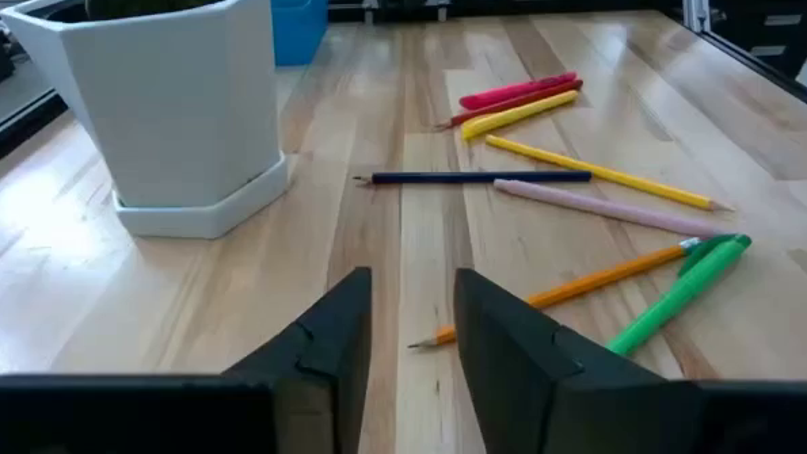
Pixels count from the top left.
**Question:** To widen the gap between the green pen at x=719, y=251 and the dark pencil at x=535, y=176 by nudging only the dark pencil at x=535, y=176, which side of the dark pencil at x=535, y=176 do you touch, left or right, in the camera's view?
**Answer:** right

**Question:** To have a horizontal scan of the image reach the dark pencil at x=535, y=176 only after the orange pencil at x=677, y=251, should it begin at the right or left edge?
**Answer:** right

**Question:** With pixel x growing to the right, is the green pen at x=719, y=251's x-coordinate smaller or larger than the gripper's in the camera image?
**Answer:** larger

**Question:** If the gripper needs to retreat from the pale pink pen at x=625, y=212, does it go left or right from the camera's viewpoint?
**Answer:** left

